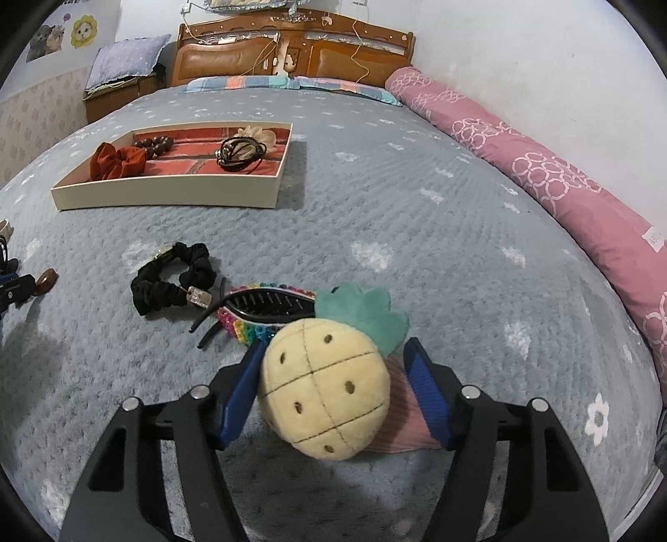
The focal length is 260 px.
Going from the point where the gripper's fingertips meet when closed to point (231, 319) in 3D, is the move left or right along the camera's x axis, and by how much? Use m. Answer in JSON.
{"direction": "left", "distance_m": 0.057}

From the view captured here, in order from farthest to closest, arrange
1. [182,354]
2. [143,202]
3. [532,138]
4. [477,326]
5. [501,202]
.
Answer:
[532,138] > [501,202] > [143,202] > [477,326] > [182,354]

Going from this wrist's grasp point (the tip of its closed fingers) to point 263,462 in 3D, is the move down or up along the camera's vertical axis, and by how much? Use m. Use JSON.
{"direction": "down", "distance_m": 0.047}

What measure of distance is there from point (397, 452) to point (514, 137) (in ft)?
2.95

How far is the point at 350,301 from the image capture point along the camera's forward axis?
4.26 inches

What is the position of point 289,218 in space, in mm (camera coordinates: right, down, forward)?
(-41, -51, 232)

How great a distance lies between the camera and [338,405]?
7.6cm

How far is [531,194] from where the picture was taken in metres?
0.48

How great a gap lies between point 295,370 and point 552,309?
26.0cm

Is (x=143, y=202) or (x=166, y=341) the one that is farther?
(x=143, y=202)

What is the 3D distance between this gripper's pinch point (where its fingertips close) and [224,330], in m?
0.07

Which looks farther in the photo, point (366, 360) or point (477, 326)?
point (477, 326)

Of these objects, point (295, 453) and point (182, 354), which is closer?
point (295, 453)

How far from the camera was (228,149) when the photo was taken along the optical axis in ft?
0.97

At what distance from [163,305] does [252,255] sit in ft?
0.26

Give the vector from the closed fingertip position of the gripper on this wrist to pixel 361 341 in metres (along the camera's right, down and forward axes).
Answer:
(0.009, -0.012, -0.040)

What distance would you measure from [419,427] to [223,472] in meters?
0.09

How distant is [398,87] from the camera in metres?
1.24

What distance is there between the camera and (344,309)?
0.351 feet

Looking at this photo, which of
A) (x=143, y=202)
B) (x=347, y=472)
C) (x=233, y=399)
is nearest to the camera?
(x=233, y=399)

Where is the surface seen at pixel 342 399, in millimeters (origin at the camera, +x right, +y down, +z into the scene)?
(3, 41, 76)

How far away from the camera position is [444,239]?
0.24 m

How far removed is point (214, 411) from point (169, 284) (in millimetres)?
100

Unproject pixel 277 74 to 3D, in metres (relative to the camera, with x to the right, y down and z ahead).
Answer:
(-0.388, -1.370, 1.347)

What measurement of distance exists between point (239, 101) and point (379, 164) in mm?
705

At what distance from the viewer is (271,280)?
6.91 inches

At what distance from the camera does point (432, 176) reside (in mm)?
381
